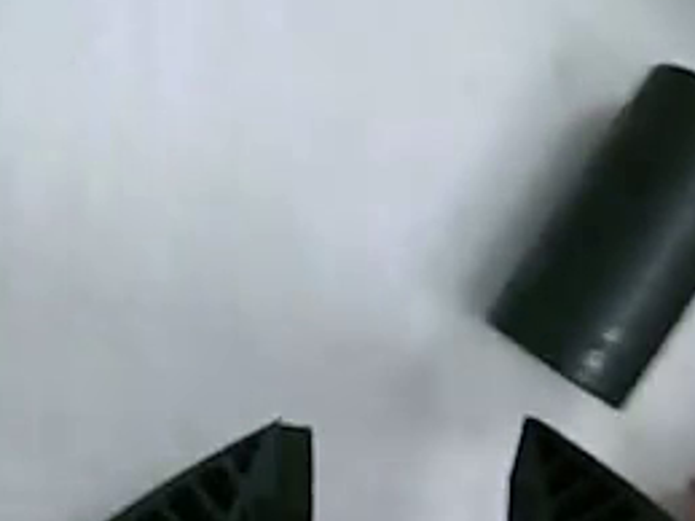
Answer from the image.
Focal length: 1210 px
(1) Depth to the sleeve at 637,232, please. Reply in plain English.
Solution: The distance from the camera to the sleeve at 637,232 is 12.8 cm.
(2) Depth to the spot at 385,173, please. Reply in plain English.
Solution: The distance from the camera to the spot at 385,173 is 14.7 cm.
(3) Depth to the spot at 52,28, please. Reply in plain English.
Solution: The distance from the camera to the spot at 52,28 is 15.2 cm.
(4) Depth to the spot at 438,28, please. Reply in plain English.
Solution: The distance from the camera to the spot at 438,28 is 14.8 cm.
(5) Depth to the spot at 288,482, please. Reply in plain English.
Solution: The distance from the camera to the spot at 288,482 is 12.3 cm.
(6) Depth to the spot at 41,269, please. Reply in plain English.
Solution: The distance from the camera to the spot at 41,269 is 14.9 cm.
